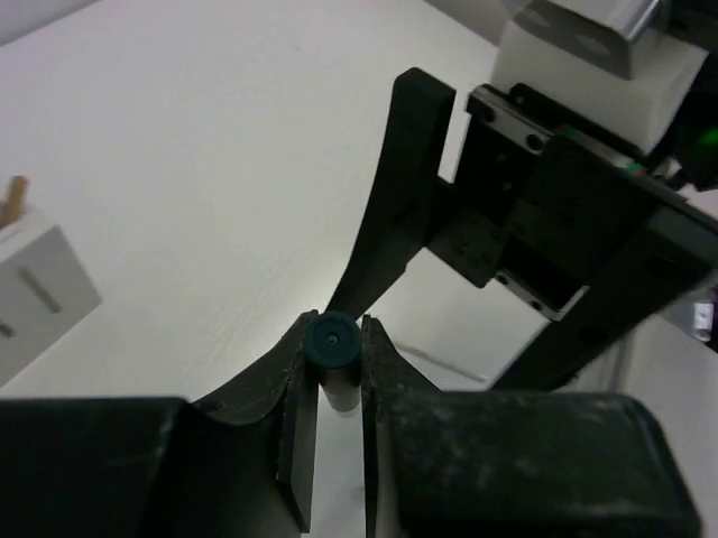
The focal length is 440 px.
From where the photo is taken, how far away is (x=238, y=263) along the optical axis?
0.432 meters

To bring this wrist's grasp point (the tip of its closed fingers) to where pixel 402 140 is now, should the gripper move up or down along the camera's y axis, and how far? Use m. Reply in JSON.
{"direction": "up", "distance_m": 0.068}

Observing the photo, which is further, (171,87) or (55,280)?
(171,87)

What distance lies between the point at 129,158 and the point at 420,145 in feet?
1.300

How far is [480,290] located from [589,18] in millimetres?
406

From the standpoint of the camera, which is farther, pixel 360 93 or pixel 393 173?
pixel 360 93

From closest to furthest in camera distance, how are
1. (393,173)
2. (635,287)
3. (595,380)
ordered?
(635,287) < (393,173) < (595,380)

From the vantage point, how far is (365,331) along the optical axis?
124mm

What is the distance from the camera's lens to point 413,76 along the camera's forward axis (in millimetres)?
156

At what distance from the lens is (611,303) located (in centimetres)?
13.8

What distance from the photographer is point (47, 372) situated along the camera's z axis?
0.346m

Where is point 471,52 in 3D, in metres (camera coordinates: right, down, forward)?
(0.176, -0.353, 0.709)

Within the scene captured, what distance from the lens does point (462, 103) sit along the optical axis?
63.7 cm

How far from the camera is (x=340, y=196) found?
0.503 m

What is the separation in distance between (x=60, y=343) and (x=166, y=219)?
0.145 metres

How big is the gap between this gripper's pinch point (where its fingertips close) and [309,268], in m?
0.306

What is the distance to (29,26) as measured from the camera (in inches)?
19.26

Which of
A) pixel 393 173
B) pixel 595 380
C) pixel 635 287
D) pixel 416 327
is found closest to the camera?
pixel 635 287

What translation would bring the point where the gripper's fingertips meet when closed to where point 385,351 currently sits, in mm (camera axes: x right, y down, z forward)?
(12, 1, -42)

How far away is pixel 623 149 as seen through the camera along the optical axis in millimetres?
141

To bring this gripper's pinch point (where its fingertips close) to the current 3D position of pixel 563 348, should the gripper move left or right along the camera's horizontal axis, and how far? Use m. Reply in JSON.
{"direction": "right", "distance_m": 0.076}

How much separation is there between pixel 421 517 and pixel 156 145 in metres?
0.515

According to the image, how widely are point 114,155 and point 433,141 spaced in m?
0.408

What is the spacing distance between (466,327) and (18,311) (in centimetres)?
38.6

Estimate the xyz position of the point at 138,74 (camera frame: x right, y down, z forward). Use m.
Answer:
(-0.260, -0.226, 0.504)

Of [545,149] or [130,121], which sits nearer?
[545,149]

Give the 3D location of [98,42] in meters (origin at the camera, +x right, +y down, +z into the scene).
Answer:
(-0.310, -0.267, 0.509)
